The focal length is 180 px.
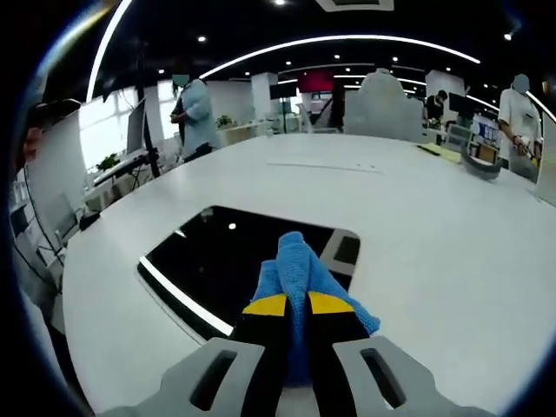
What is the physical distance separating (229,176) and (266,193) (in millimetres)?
161

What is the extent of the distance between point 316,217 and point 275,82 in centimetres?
680.5

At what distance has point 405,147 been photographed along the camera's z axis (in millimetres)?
616

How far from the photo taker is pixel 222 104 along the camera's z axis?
16.324 ft

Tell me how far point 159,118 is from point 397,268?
545.5 cm

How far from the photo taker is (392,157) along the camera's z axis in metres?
0.462

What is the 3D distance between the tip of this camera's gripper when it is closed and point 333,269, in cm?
3.3

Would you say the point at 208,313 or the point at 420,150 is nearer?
the point at 208,313

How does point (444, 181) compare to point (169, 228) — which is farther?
point (444, 181)

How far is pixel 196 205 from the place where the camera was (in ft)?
0.978

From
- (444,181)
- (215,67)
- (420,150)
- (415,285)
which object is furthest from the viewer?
(215,67)

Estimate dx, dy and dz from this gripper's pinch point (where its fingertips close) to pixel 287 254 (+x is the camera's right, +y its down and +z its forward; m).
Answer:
(-0.013, -0.025, 0.004)

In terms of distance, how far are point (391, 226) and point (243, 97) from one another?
7.020m

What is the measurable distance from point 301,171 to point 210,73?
18.728 feet

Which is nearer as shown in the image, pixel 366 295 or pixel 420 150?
pixel 366 295

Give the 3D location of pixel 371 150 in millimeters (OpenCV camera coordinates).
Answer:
(271, -206, 540)

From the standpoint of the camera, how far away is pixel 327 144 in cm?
65.3

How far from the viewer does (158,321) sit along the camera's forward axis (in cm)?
10.9

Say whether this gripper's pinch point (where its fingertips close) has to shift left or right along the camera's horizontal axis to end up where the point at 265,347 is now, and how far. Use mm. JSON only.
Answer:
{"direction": "left", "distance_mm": 20}

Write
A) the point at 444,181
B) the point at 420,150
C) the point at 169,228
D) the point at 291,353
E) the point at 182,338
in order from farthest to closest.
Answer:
the point at 420,150, the point at 444,181, the point at 169,228, the point at 182,338, the point at 291,353

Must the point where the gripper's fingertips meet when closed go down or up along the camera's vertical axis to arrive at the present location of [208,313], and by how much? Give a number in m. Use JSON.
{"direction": "down", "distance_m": 0.023}

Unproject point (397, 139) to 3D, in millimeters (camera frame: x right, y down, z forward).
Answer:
(585, -399, 811)

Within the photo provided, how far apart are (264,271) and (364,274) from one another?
0.279ft

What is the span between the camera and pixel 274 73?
199.22 inches

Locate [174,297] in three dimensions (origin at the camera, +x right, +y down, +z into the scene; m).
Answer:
(-0.103, 0.076, 0.129)

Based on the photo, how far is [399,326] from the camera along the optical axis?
0.314ft

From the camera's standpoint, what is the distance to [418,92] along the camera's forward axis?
402.6 cm
